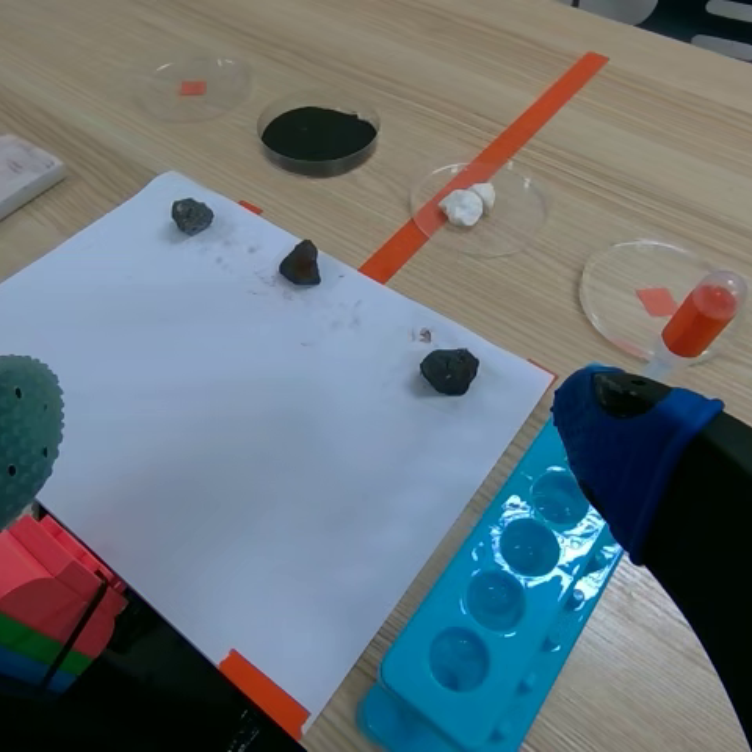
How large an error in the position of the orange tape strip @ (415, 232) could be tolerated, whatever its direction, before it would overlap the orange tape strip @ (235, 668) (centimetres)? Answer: 22
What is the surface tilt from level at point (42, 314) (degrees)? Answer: 0
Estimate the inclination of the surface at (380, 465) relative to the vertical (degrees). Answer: 89
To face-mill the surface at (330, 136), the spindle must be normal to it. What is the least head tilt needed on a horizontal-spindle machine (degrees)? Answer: 88
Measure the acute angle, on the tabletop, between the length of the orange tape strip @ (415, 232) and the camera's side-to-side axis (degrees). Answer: 53
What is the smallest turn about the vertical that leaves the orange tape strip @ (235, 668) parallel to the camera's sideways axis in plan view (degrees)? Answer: 36
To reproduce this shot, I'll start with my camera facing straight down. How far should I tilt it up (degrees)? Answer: 33
